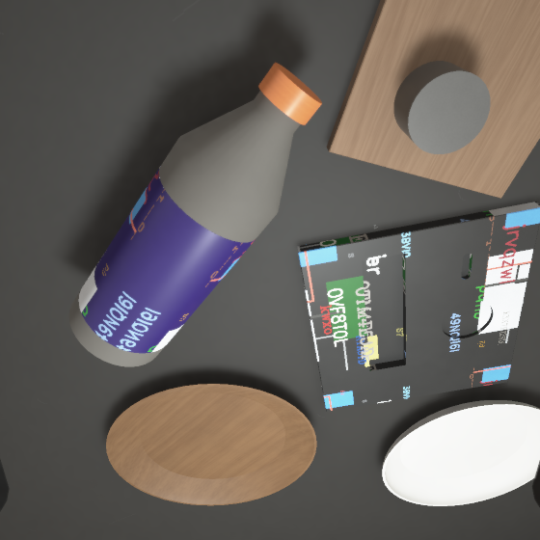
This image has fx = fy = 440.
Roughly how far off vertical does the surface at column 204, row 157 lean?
approximately 40 degrees
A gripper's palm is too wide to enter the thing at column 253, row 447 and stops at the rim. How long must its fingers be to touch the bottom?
approximately 1.4 centimeters
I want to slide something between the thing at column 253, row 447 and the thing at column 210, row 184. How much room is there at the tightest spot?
approximately 6.7 centimeters
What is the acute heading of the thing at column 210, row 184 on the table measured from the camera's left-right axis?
approximately 53 degrees
